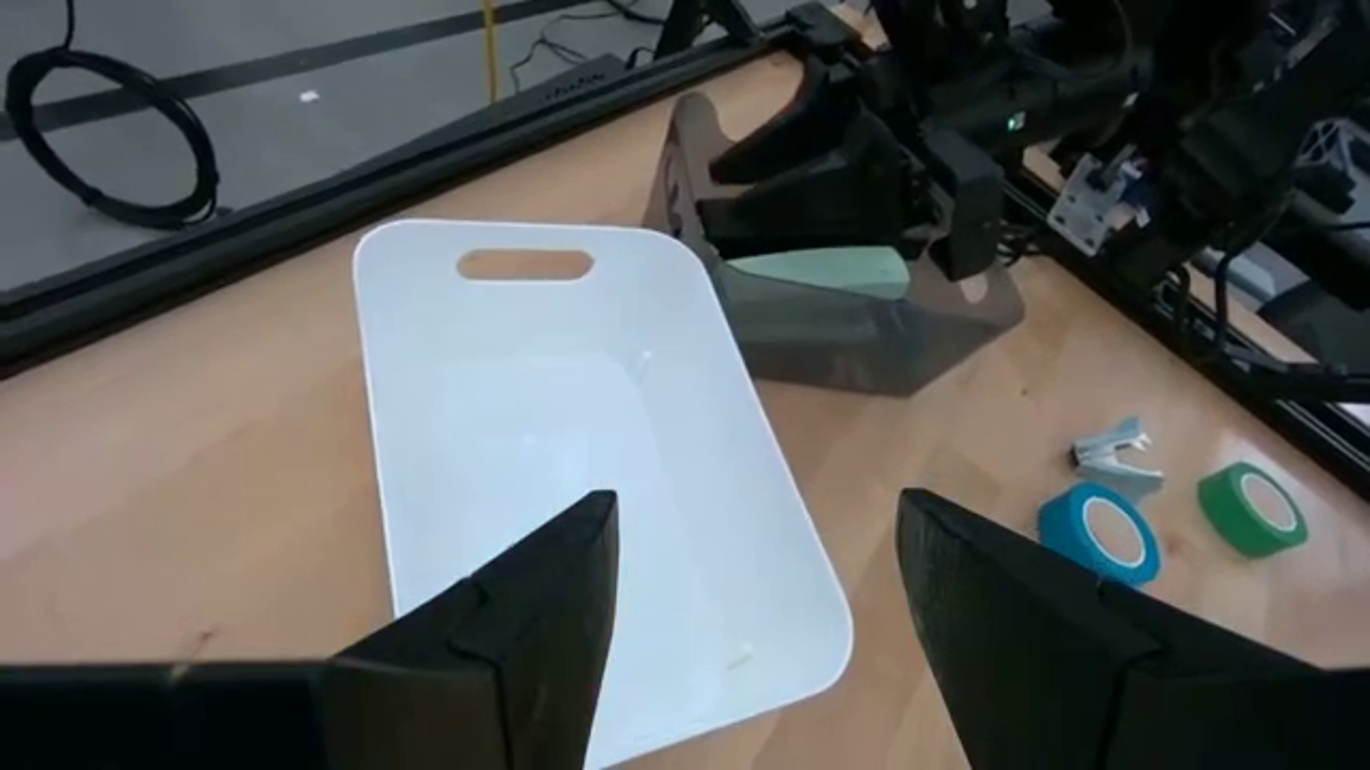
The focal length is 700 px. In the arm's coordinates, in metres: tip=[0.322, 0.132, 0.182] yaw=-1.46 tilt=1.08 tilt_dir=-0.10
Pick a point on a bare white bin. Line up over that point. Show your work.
Bare white bin: pixel (579, 471)
Spot straight below the gripper: (521, 761)
Error right in the picture: about 0.006 m
Error up in the picture: about 0.119 m
Picture right, in the arm's axes = (cos(yaw), sin(yaw)) = (cos(-1.46), sin(-1.46)) = (0.111, -0.994)
Picture up, in the arm's axes = (-sin(yaw), cos(yaw)) = (0.994, 0.111)
Move = error right * picture right + error up * picture up = 0.006 * (0.111, -0.994) + 0.119 * (0.994, 0.111) = (0.119, 0.007) m
New position = tip + move = (0.322, 0.132) + (0.119, 0.007) = (0.441, 0.139) m
Length of the move = sqrt(0.119^2 + 0.007^2) = 0.119 m
Already lined up (within 0.02 m)? 0.119 >= 0.02, so no
